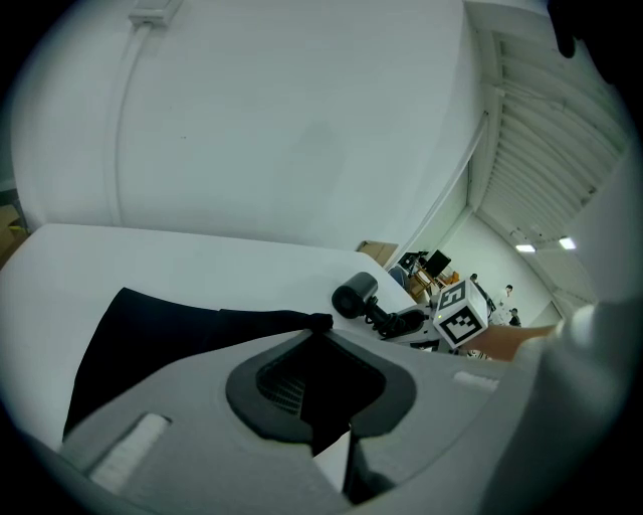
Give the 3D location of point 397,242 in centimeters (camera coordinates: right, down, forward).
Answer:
(68.6, -10.8, 124.9)

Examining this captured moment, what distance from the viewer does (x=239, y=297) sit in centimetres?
24.8

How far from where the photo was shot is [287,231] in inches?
22.65

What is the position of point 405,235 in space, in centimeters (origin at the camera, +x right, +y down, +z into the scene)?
(77.6, -17.4, 125.9)

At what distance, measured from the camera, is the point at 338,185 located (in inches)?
21.60

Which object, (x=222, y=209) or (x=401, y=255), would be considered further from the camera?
(x=401, y=255)

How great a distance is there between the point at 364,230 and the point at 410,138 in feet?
1.771

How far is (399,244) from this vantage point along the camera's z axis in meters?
1.316

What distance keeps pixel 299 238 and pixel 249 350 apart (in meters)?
0.577

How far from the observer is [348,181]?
55.9cm

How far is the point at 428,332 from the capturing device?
0.212 m

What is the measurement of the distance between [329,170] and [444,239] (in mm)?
4393

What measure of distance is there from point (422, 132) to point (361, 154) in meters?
0.435

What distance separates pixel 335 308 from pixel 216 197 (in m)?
0.418

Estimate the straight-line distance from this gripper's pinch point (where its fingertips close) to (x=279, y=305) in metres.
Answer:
0.189

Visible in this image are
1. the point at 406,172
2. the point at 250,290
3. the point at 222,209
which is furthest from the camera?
the point at 406,172

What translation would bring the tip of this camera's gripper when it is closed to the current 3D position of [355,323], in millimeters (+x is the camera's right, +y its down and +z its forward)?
(70, 97, 202)

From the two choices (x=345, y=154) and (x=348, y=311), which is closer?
(x=348, y=311)

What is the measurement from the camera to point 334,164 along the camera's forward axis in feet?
1.565

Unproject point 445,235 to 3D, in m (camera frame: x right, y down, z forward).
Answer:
(3.340, -0.511, 3.330)

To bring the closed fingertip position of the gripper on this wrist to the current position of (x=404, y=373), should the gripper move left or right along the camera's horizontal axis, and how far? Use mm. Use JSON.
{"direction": "right", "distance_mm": 30}

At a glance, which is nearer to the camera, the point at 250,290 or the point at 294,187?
the point at 250,290

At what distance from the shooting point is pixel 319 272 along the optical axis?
1.354ft

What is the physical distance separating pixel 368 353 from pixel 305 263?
35.2 cm

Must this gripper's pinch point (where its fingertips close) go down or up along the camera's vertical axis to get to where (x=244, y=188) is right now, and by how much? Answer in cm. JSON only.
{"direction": "up", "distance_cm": 24.1}

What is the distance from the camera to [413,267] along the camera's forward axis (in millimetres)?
2531

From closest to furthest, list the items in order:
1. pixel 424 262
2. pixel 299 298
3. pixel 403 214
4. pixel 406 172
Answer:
pixel 299 298, pixel 406 172, pixel 403 214, pixel 424 262
